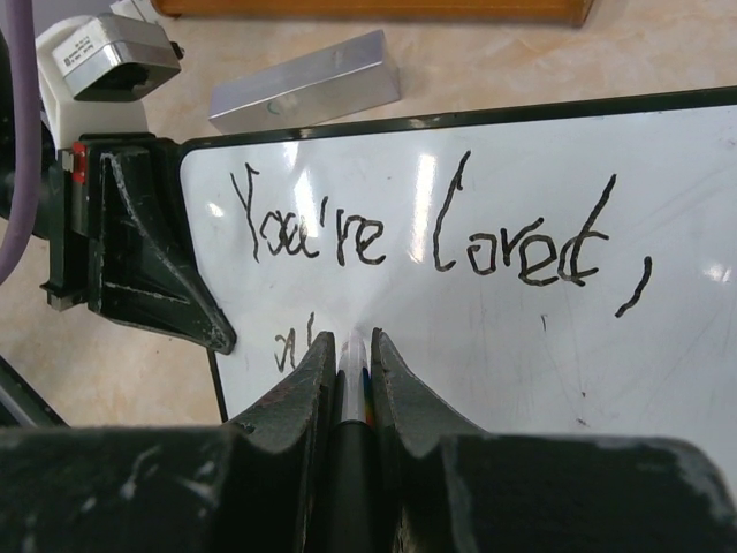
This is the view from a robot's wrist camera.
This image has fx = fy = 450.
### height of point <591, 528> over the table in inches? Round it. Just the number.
10

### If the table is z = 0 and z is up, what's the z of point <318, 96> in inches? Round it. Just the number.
1

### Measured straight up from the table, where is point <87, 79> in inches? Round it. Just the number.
7

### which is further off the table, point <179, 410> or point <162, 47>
point <162, 47>

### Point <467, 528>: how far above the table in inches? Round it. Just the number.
10

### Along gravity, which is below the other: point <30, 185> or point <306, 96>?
point <306, 96>

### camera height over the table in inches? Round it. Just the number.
12

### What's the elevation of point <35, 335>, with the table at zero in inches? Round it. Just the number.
0

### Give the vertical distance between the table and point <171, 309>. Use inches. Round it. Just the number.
4

